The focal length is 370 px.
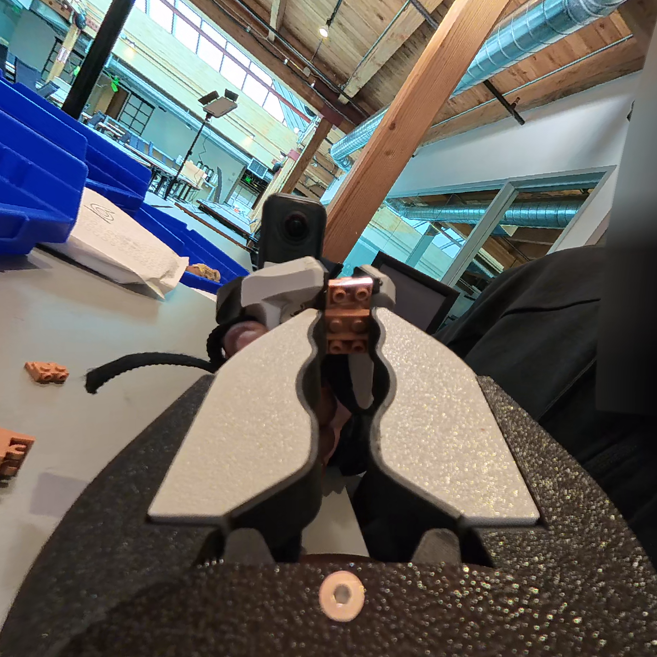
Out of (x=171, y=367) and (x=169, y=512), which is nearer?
(x=169, y=512)

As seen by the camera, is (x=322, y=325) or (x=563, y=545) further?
(x=322, y=325)

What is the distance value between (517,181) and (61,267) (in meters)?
3.336

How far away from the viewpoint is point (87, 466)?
19.3 centimetres

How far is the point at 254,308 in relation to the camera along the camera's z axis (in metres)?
0.164

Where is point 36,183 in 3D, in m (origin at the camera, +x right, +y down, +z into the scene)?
(-0.271, -0.133, 0.368)

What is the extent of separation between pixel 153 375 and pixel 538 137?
364.9cm

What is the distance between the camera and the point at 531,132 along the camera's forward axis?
314.8cm

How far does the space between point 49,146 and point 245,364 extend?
15.61 inches

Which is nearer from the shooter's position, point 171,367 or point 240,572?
point 240,572

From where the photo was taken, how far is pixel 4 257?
34.6cm

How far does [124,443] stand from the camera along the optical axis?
0.723ft

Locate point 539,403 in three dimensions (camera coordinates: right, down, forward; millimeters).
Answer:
(140, 50, 236)

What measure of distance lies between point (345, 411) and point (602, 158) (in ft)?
9.680

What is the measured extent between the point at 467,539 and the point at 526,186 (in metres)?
3.463

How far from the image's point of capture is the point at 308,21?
15.381 ft

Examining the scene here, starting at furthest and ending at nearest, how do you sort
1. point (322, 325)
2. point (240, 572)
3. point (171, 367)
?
1. point (171, 367)
2. point (322, 325)
3. point (240, 572)

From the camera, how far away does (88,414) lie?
0.225 metres

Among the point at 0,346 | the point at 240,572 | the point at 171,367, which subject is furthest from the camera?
the point at 171,367

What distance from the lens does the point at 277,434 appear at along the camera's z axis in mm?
77

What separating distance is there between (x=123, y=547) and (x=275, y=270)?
0.110m

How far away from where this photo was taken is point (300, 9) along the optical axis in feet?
15.116

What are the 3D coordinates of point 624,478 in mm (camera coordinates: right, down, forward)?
(146, 74, 171)
